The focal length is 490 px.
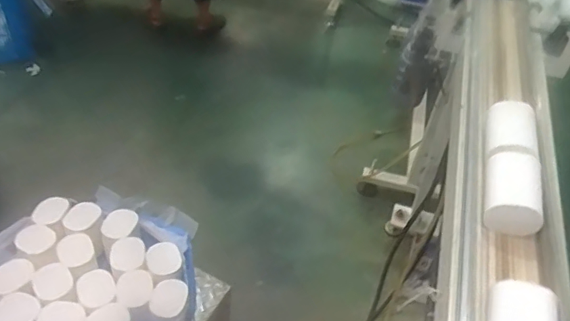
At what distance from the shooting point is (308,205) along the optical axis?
235.7 centimetres

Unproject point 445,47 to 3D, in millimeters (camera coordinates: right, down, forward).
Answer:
(487, -345, 1487)

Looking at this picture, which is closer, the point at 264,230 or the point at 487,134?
the point at 487,134

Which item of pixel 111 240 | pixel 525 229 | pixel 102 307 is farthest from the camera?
pixel 111 240

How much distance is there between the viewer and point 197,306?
51.10 inches

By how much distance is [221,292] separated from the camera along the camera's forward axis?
1350mm

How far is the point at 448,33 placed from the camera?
4.771 ft

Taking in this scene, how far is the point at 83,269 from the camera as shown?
1166mm

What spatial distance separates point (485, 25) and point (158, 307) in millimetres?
1083

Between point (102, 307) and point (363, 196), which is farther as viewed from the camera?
point (363, 196)

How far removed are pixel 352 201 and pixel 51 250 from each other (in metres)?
1.459

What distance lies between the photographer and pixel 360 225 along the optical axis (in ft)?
7.342

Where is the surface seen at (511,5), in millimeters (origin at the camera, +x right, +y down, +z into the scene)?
(660, -451, 1424)

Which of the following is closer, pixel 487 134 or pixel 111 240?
pixel 487 134

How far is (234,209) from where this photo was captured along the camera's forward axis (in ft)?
7.635

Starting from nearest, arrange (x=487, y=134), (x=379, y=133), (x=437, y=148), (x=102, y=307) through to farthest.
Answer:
(x=487, y=134), (x=102, y=307), (x=437, y=148), (x=379, y=133)

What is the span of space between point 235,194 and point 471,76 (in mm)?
1418

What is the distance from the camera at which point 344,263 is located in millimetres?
2180

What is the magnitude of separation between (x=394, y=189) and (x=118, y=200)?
54.01 inches

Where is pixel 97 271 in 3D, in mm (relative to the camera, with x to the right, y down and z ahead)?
(-447, 266, 1169)

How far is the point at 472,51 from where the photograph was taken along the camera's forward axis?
125.7cm

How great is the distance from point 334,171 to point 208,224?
0.686m

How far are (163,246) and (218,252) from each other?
1026 mm
